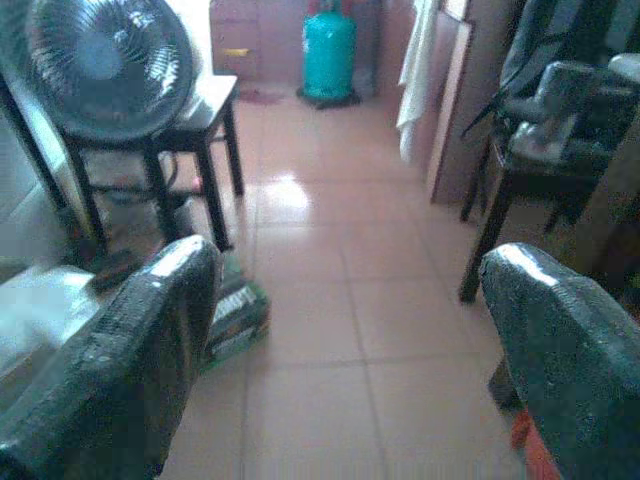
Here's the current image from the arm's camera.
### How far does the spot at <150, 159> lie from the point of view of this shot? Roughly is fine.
Around 80 cm.

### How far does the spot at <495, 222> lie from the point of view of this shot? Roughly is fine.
Around 92 cm.

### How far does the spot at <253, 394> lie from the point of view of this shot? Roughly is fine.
Around 88 cm.

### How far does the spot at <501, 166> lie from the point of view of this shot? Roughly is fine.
Around 86 cm.

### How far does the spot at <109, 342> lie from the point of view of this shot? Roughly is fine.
Around 6 cm.

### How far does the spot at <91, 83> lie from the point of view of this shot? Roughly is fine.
Around 57 cm.

